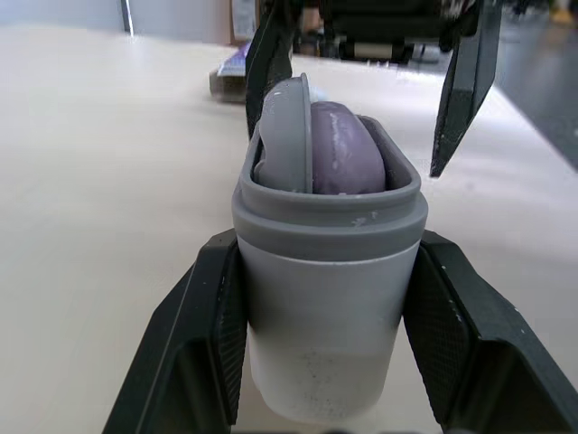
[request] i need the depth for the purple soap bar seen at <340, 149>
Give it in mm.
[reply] It's roughly 74 millimetres from the lens.
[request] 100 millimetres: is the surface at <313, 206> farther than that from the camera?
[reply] no
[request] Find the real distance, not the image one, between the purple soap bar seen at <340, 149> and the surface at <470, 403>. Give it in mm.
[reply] Around 54 millimetres.
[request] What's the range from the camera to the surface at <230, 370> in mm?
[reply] Estimated at 69 millimetres.
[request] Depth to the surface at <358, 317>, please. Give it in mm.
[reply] Roughly 74 millimetres from the viewpoint.
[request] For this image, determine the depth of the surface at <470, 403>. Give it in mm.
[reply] Somewhere near 64 millimetres.
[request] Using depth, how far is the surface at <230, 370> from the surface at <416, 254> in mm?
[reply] Roughly 46 millimetres in a straight line.
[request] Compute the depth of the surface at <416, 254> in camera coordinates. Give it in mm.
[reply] Close to 78 millimetres.
